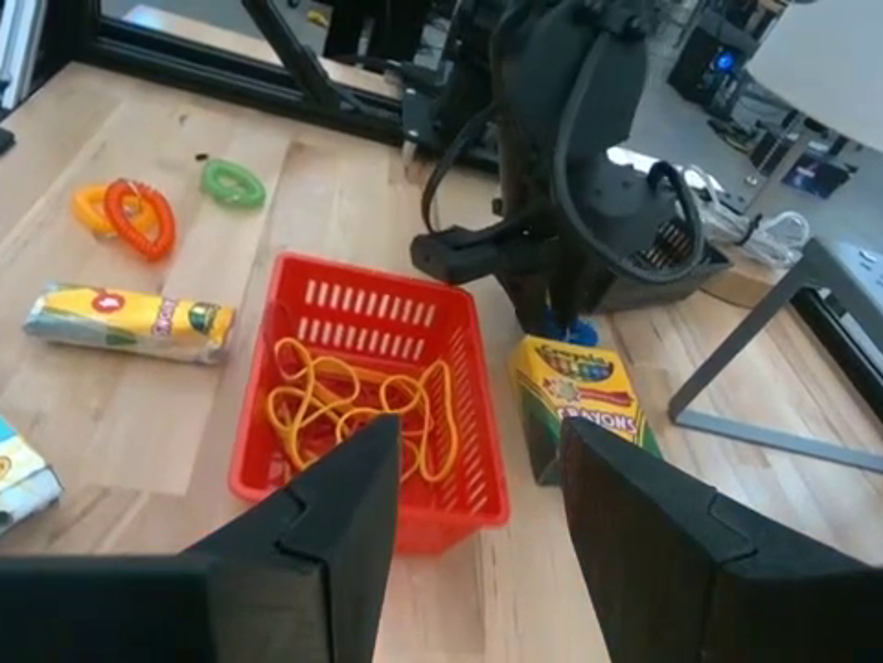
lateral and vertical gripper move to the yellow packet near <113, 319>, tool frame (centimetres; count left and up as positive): (17.3, -4.2)
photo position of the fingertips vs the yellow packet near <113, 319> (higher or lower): lower
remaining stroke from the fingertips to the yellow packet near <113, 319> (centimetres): 18.8
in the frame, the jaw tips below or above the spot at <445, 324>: below
